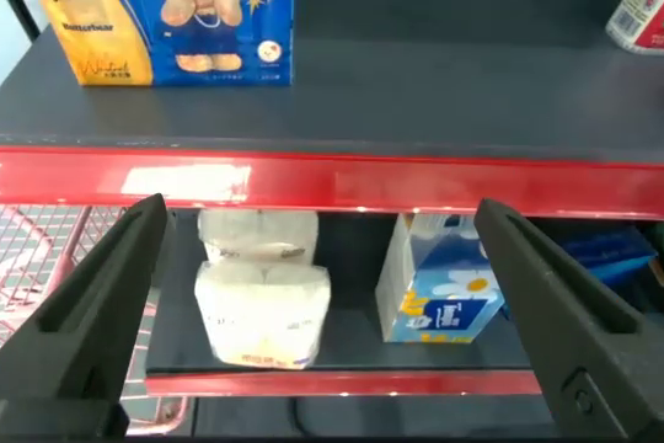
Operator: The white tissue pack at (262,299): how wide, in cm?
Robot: 16.4
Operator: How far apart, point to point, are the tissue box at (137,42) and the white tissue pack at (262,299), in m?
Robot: 0.339
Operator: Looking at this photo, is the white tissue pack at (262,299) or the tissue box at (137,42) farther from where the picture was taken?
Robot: white tissue pack
